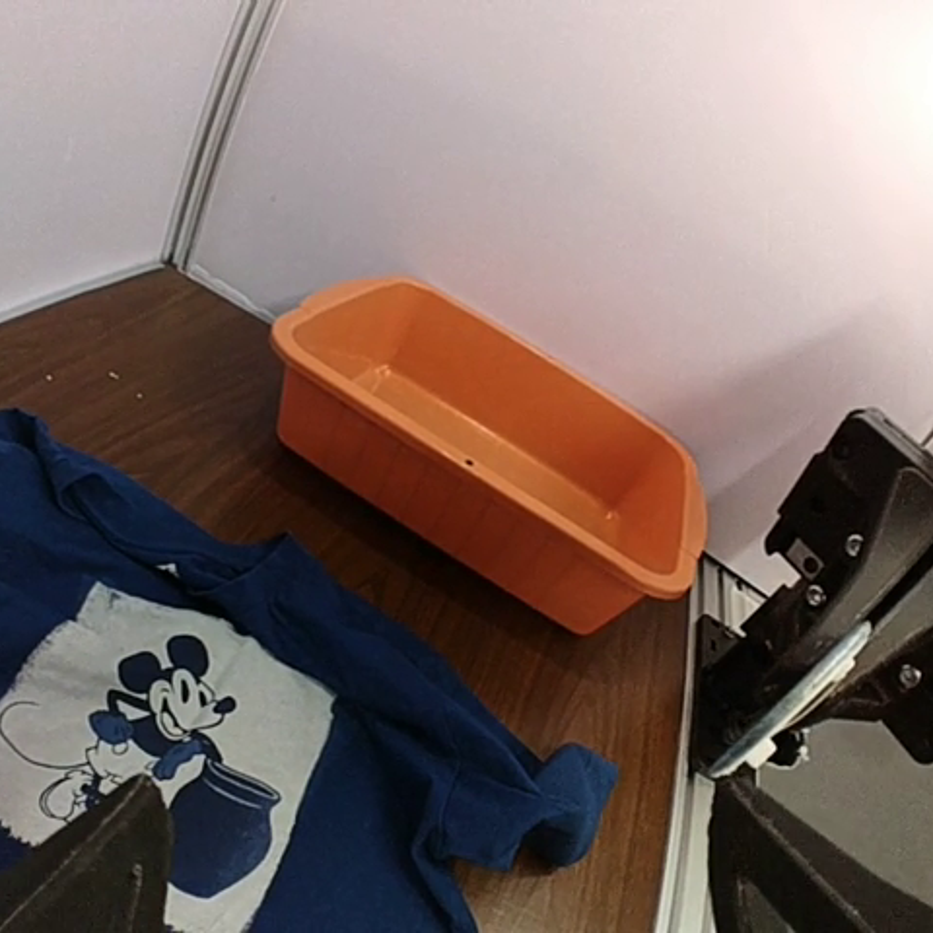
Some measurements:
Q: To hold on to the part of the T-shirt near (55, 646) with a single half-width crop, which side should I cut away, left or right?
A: right
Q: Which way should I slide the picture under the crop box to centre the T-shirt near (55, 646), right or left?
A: right
